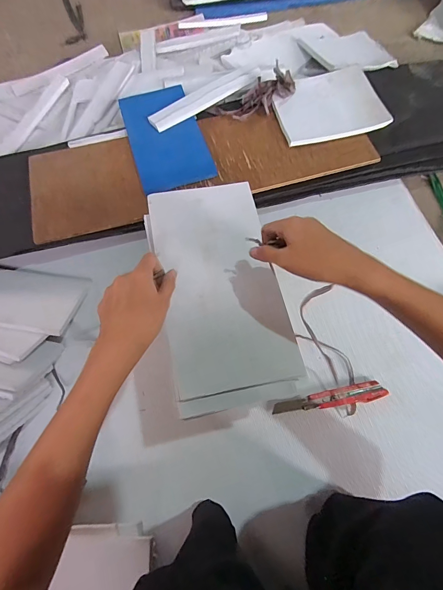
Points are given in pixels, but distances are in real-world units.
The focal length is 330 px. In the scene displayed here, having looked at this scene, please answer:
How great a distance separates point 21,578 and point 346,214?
2.416 feet

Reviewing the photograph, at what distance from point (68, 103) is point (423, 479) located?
1.109 meters

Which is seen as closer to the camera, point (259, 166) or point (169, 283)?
point (169, 283)

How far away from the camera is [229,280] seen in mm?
413

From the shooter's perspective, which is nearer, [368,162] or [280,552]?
[280,552]

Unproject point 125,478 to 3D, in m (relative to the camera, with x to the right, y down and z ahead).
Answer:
(-0.156, 0.296, 0.527)

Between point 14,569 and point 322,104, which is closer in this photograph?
point 14,569

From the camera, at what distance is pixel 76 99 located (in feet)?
2.751

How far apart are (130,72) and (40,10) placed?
558 mm

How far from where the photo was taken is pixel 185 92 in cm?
75.1

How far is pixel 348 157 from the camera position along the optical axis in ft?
2.186

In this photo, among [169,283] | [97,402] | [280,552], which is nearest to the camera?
[97,402]

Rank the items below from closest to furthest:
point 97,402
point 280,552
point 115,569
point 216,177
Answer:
point 97,402 → point 115,569 → point 280,552 → point 216,177

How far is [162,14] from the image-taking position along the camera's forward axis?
1030mm

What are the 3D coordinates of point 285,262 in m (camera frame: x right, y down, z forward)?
(0.062, -0.032, 0.315)

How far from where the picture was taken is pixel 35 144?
2.651 ft

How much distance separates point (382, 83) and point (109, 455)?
36.90 inches

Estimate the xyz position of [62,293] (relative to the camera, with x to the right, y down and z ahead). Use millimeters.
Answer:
(-311, -3, 638)

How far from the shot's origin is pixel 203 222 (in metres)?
0.441

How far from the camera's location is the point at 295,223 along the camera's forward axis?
1.043 ft

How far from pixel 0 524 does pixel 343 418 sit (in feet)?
1.629

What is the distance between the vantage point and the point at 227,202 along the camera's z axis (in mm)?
458

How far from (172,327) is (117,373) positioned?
105 mm
